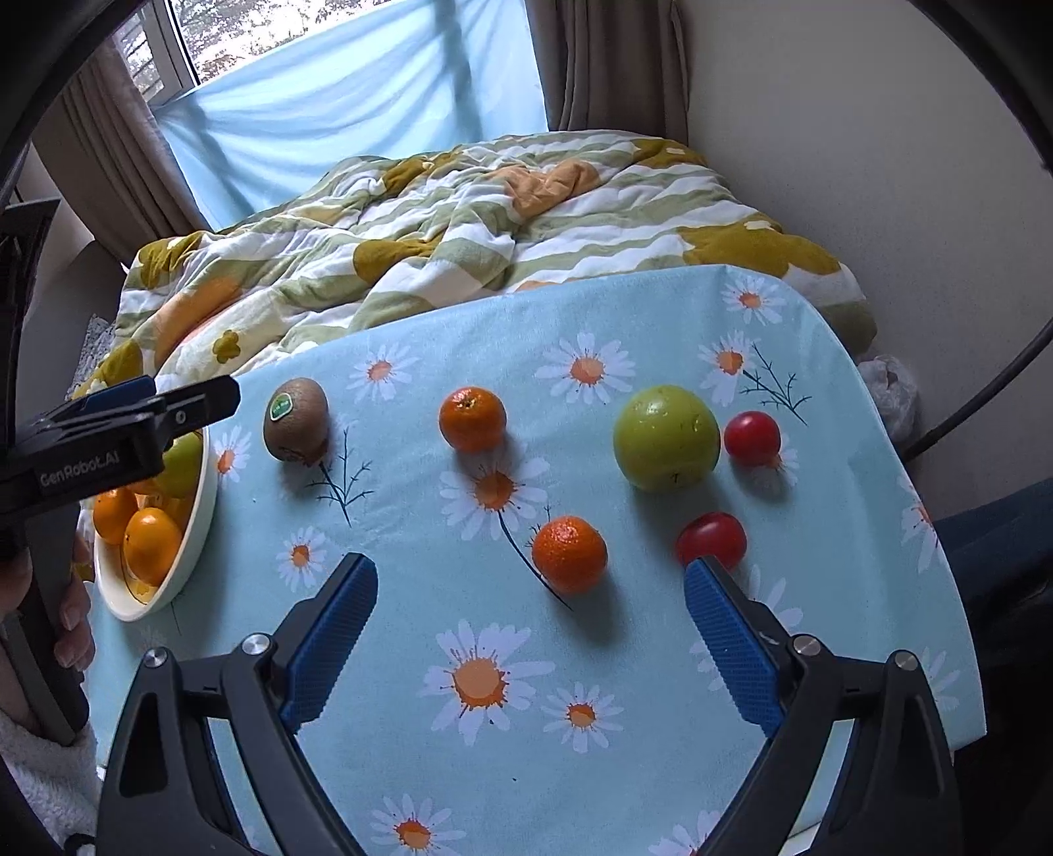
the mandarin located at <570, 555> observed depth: 16.5 cm
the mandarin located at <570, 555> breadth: 3.3 cm
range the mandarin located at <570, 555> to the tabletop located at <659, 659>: 7.1 cm
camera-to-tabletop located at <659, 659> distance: 16.6 cm
